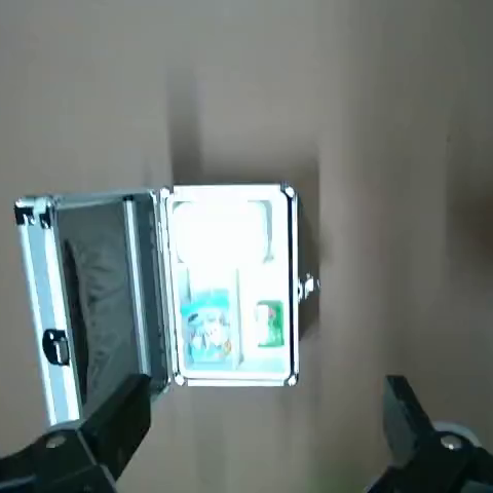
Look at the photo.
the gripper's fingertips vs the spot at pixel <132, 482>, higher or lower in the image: higher
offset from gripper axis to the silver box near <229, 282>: 7.7 cm left, 3.5 cm down
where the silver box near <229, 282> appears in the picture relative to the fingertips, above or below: above
